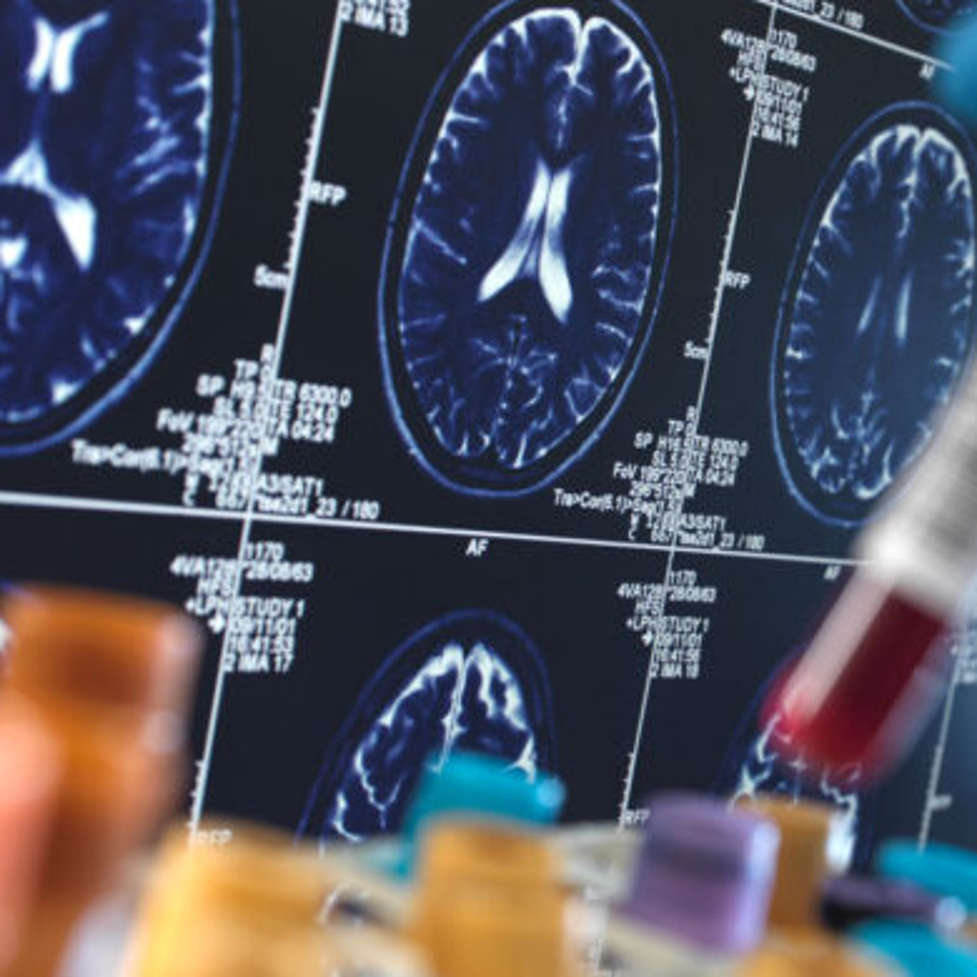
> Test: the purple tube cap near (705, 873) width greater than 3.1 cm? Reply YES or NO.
NO
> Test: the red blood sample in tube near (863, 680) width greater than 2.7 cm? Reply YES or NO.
NO
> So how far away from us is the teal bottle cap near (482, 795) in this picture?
32.3 cm
